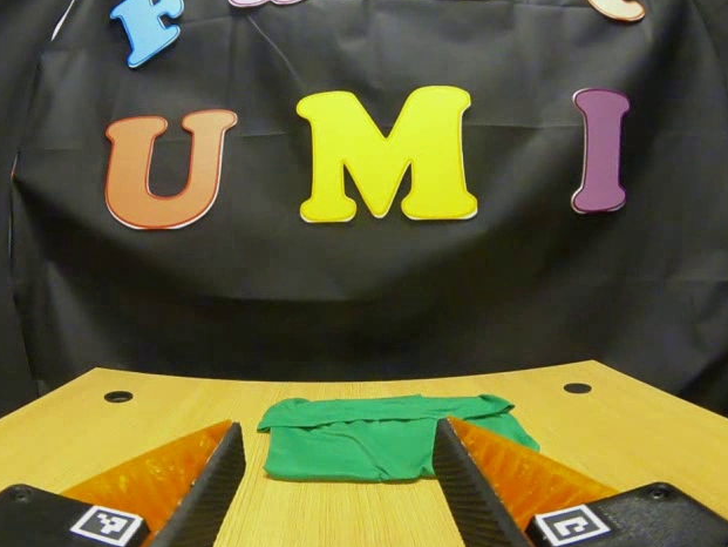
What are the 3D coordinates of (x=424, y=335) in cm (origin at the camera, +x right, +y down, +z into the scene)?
(12.7, 14.4, 75.9)

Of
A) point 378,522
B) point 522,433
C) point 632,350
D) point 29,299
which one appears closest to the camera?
point 378,522

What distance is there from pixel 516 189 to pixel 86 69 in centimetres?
113.4

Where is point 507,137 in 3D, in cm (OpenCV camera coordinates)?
(31.3, -32.3, 71.8)

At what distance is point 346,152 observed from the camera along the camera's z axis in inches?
28.52

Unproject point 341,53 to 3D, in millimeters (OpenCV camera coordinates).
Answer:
(-36, -555, 705)

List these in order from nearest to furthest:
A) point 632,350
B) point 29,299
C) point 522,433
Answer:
point 522,433 < point 29,299 < point 632,350

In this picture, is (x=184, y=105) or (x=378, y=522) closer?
(x=378, y=522)

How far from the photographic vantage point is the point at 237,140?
2.384ft

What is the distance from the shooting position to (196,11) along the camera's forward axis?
2.317ft

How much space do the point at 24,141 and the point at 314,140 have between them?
791mm

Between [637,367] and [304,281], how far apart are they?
34.03 inches

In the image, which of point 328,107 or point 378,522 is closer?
point 378,522

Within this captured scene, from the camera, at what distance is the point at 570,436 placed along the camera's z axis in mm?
441

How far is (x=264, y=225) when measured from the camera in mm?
724

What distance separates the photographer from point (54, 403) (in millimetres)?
455

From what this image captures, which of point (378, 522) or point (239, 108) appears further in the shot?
point (239, 108)

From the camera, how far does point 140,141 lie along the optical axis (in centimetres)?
69.2

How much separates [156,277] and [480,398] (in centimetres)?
68.1

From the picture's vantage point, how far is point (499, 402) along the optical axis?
56.9 centimetres

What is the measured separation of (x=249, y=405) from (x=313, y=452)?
0.644 ft

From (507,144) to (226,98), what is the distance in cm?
63.0

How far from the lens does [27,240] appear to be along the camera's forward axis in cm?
63.3
